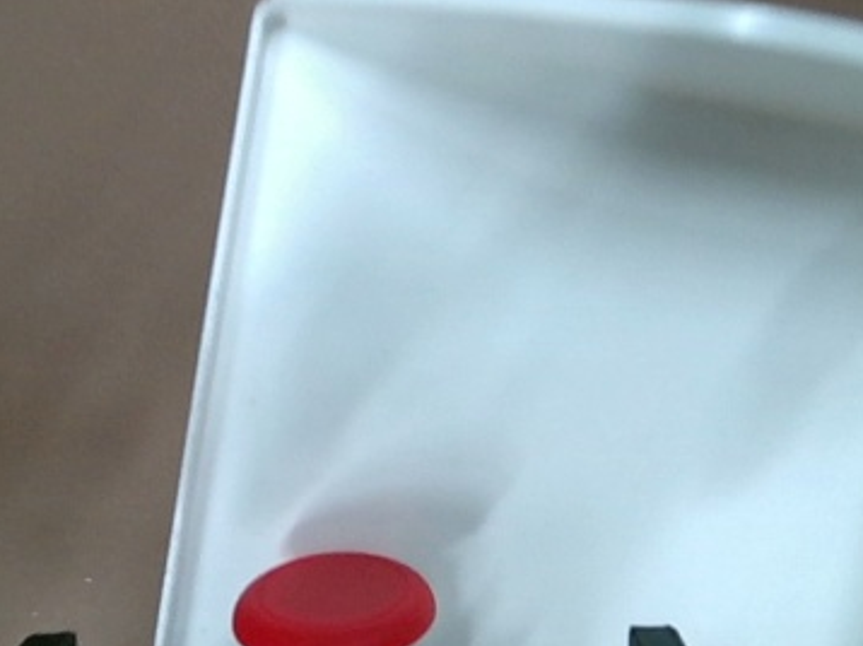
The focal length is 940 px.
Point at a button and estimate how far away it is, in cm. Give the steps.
Location: (333, 613)
Edges: (232, 619), (435, 619)
Size in pixels = 435 − 232 = 203 px
Actual size ≈ 4.0 cm
Distance from the camera = focal length × actual size / size in pixels = 940 × 4.0 / 203 = 18.5 cm
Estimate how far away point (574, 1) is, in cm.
18.0
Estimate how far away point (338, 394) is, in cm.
19.7
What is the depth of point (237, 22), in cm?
32.8
